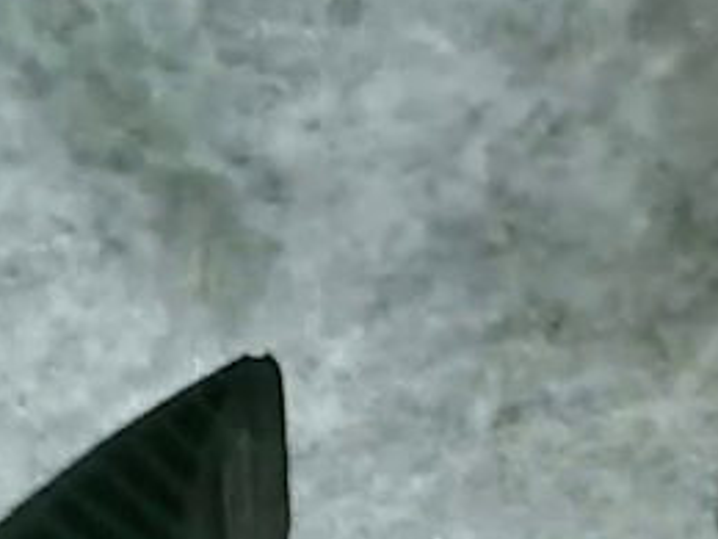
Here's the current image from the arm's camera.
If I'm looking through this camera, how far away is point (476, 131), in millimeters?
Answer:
115 millimeters
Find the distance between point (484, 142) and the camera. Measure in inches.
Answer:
5 inches
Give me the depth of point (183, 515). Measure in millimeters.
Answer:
102 millimeters
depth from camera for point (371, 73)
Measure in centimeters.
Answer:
11 centimeters
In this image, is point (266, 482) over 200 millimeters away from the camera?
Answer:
nope
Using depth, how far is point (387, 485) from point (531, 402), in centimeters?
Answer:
2 centimeters
